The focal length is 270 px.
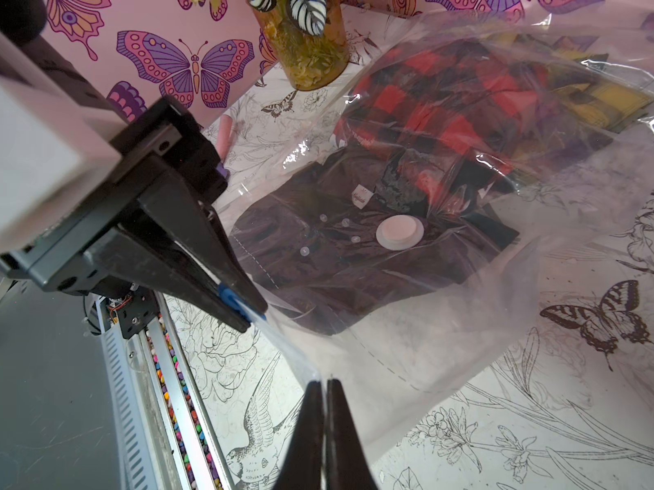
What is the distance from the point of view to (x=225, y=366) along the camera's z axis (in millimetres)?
395

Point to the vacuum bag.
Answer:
[404,361]

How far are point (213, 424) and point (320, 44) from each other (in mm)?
611

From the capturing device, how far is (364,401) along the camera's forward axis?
30.8cm

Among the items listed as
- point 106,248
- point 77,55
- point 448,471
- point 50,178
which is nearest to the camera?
point 50,178

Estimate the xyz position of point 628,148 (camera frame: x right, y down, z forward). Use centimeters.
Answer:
(35.4, -10.6, 32.6)

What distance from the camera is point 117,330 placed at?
0.495m

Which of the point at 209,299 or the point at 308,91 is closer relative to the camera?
the point at 209,299

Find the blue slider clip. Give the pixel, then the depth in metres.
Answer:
(230, 297), 0.141 metres

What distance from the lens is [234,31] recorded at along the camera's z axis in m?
0.656

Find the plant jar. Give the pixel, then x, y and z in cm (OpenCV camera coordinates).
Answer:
[305, 51], at (-4.2, -34.6, 52.2)

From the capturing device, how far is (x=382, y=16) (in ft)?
2.019

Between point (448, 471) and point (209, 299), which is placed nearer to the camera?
point (209, 299)

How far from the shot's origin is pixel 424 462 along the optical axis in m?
0.277

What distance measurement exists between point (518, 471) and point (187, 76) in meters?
0.862

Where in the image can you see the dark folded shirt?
[320, 263]

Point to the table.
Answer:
(574, 402)

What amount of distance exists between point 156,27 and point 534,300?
2.660 feet

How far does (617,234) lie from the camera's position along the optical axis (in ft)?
0.978

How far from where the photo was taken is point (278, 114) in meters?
0.603

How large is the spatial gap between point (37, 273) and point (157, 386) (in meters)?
0.385

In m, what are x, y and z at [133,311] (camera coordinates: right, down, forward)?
(-0.345, 0.111, 0.488)

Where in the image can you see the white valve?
[400, 230]
